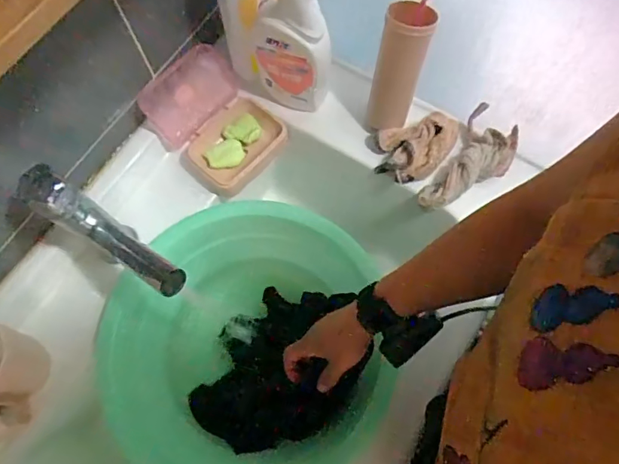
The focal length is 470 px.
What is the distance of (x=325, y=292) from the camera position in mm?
666

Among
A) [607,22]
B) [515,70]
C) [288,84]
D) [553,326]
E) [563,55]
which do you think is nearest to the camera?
[553,326]

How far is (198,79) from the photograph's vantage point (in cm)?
60.7

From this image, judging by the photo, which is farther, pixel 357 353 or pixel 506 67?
pixel 506 67

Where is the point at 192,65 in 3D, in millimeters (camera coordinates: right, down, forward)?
(-150, -214, 598)

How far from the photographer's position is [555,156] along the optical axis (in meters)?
0.597

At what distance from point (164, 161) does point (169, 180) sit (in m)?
0.029

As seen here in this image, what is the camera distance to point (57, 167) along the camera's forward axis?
532mm

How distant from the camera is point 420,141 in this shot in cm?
58.8

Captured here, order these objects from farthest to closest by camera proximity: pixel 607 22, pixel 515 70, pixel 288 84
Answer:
1. pixel 288 84
2. pixel 515 70
3. pixel 607 22

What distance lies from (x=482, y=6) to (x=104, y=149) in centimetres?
46.5

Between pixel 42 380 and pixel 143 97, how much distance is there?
34.5 centimetres

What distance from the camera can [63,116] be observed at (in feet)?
1.735

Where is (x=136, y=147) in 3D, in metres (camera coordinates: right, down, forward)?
(-0.231, -0.113, 0.620)

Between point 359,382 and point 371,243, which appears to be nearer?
point 359,382

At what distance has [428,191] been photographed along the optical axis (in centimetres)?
59.1

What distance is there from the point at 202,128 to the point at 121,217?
0.158 metres

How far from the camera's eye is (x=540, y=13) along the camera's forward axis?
1.566ft

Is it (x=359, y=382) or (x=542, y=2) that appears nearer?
(x=542, y=2)

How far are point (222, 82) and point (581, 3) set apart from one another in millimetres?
418

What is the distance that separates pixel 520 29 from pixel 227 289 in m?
0.497

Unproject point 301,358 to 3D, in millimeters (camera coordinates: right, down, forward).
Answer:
(-9, 141, 519)

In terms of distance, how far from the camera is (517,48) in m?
0.527
